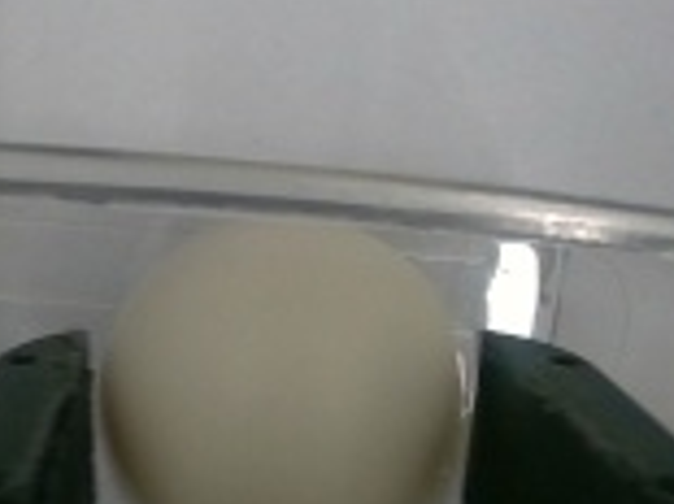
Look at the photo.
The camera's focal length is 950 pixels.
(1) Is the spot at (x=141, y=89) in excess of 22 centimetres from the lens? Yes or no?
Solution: no
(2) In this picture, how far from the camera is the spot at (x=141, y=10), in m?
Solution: 0.128 metres
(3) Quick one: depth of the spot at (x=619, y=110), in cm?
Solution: 14.1 centimetres
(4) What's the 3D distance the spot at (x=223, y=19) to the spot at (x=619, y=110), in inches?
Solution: 2.2 inches
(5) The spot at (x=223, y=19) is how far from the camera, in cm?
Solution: 13.0 centimetres
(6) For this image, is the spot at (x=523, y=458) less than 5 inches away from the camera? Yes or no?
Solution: yes
